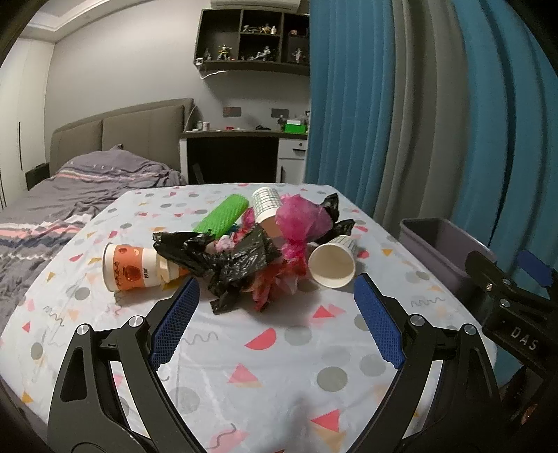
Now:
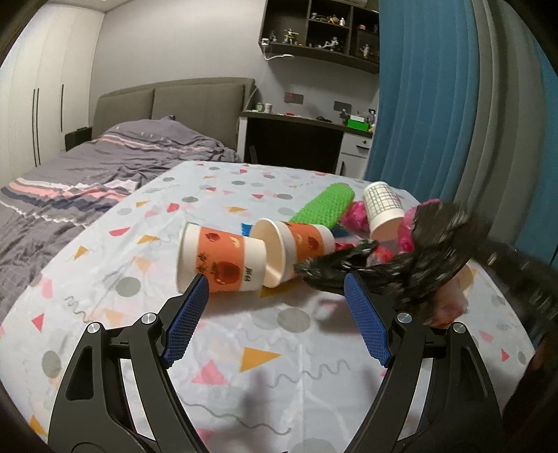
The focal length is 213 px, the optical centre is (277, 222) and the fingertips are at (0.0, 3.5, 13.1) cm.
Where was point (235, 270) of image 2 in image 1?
[137, 271]
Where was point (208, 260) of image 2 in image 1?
[120, 265]
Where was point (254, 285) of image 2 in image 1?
[154, 281]
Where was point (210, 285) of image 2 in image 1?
[124, 283]
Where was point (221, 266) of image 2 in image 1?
[128, 269]
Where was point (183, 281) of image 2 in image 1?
[108, 281]
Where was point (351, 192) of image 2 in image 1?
[243, 200]
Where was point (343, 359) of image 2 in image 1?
[213, 331]
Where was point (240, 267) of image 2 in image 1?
[139, 268]
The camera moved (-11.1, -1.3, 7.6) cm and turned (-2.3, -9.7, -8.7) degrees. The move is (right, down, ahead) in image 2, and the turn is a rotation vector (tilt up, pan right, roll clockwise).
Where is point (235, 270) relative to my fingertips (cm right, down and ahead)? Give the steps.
Match in image 1: (137, 271)
Lens distortion: too large to triangulate
Depth ≈ 17.8 cm
Right of the camera ≈ -3.6 cm
Down from the camera ≈ 4.2 cm
From the fingertips = (right, down, depth) − fingertips = (-3.6, 4.2, 17.8) − (0.0, 3.5, 13.1) = (-3.6, 0.7, 4.7) cm
Between the fingers? no
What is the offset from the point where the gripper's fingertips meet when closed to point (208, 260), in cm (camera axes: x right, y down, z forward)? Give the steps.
Match in image 1: (120, 265)
Lens distortion: too large to triangulate
Depth ≈ 16.9 cm
Right of the camera ≈ -5.7 cm
Down from the camera ≈ 3.2 cm
From the fingertips = (right, down, depth) − fingertips = (-5.7, 3.2, 16.9) − (0.0, 3.5, 13.1) = (-5.7, -0.3, 3.8) cm
Between the fingers? no
